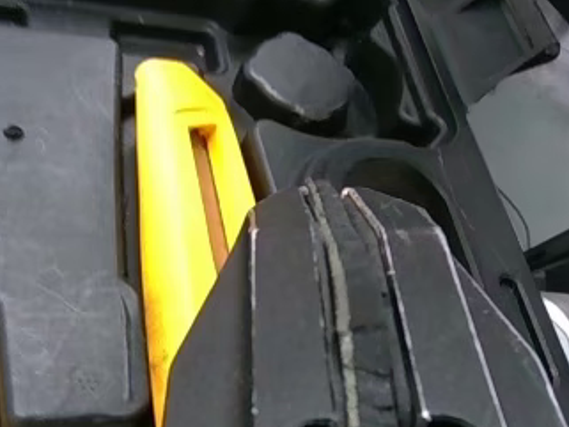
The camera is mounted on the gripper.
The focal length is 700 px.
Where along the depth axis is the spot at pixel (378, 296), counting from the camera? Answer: In this image, the depth of the spot at pixel (378, 296) is roughly 2.6 inches.
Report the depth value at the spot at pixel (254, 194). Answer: By my estimate, the spot at pixel (254, 194) is 5.8 inches from the camera.
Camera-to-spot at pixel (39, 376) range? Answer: By my estimate, the spot at pixel (39, 376) is 4.3 inches from the camera.
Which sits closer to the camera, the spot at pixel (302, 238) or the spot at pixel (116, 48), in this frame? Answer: Between the spot at pixel (302, 238) and the spot at pixel (116, 48), the one that comes first in depth is the spot at pixel (302, 238).
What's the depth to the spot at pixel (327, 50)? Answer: The picture puts the spot at pixel (327, 50) at a depth of 7.5 inches.
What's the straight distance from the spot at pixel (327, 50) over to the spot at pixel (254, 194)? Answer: The actual distance between the spot at pixel (327, 50) and the spot at pixel (254, 194) is close to 2.4 inches.
